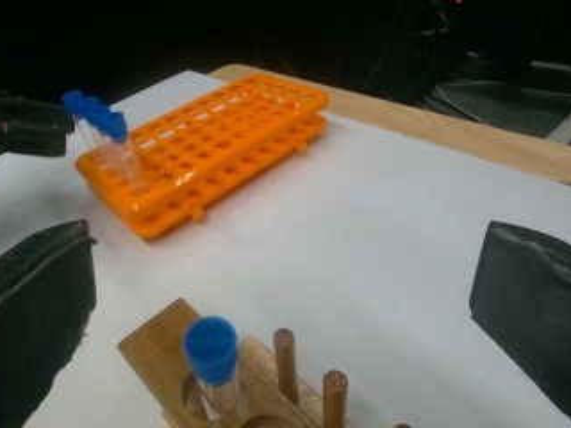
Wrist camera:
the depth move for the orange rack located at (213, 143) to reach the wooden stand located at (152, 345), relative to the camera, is closer
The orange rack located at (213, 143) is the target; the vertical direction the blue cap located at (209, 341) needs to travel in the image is up.
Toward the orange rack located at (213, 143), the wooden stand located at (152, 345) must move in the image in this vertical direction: up.
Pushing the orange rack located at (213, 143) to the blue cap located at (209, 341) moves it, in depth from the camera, closer
